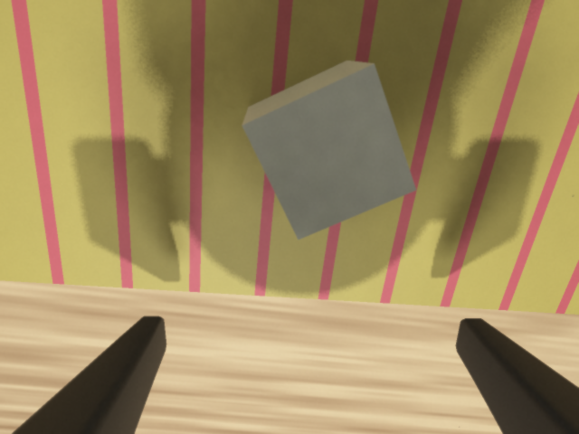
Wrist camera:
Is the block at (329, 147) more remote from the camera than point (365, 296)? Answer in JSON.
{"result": false}

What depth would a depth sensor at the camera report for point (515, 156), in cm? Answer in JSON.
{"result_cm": 12.3}

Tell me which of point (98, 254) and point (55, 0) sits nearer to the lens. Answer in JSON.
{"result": "point (55, 0)"}

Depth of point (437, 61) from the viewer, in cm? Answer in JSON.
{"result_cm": 11.1}

